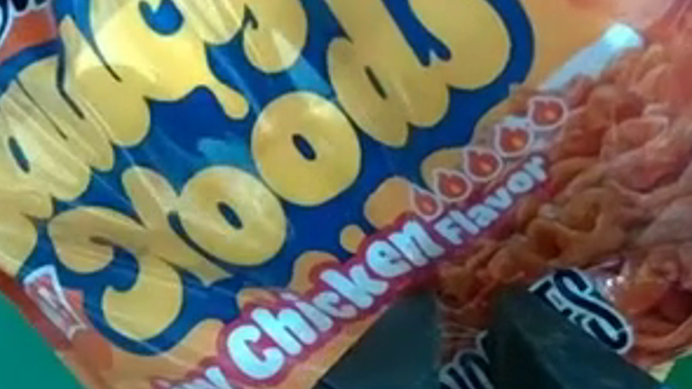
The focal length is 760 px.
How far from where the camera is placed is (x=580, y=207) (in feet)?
0.319

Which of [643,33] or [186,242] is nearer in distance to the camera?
[643,33]

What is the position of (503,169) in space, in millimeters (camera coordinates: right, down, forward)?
(20, -3, 96)

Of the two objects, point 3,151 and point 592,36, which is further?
point 3,151

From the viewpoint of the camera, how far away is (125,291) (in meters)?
0.114

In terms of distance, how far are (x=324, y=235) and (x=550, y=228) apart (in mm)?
30

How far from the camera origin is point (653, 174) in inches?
3.69

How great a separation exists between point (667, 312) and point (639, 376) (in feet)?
0.088

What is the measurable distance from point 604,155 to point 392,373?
3.9 centimetres

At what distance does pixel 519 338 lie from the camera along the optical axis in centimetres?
9.0

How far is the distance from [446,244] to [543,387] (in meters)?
0.027

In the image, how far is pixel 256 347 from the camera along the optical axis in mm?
110

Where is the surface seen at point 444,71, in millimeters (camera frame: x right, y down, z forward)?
(12, -15, 93)

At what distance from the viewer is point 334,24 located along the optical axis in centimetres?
9.6

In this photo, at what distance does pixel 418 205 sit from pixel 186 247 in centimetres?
3.3

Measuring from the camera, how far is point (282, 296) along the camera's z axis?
0.353 feet

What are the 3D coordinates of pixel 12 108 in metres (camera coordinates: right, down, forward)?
(-0.045, -0.012, 0.110)

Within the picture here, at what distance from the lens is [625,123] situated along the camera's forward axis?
9.2 centimetres

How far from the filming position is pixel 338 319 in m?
0.107
